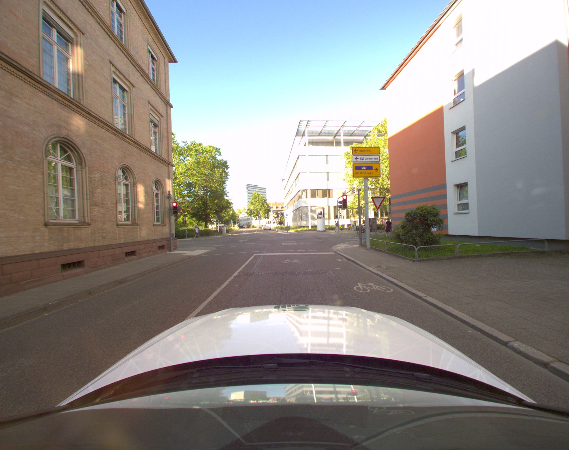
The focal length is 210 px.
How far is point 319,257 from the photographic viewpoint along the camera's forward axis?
9.92 m

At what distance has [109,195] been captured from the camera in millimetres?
8969

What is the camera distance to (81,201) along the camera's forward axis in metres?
7.76

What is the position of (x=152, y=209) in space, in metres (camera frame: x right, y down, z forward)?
(-7.90, -0.78, 12.31)

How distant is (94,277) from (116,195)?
403cm

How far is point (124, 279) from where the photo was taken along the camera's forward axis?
22.3ft

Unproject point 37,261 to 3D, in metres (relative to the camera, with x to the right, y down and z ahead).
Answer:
(-7.09, 1.06, 6.00)

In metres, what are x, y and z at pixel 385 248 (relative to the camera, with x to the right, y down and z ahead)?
(4.58, 1.17, 10.06)

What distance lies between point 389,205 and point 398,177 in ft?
10.7

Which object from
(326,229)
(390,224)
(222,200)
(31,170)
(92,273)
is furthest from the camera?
(222,200)

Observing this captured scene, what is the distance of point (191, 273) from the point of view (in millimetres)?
7638

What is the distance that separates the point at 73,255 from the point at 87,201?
2022 millimetres

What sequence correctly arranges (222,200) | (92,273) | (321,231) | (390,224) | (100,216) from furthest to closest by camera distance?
1. (222,200)
2. (321,231)
3. (390,224)
4. (100,216)
5. (92,273)

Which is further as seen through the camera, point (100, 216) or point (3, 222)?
point (100, 216)

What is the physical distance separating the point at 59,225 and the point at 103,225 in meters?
1.87

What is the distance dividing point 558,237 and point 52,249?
16569mm

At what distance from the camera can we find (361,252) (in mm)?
10401

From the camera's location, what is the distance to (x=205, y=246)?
1802 cm

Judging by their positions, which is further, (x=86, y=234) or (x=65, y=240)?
(x=86, y=234)

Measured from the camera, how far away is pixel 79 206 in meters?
7.74

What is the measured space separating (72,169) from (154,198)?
536 cm

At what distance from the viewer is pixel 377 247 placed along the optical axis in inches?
424

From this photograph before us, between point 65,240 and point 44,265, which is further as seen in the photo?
point 65,240
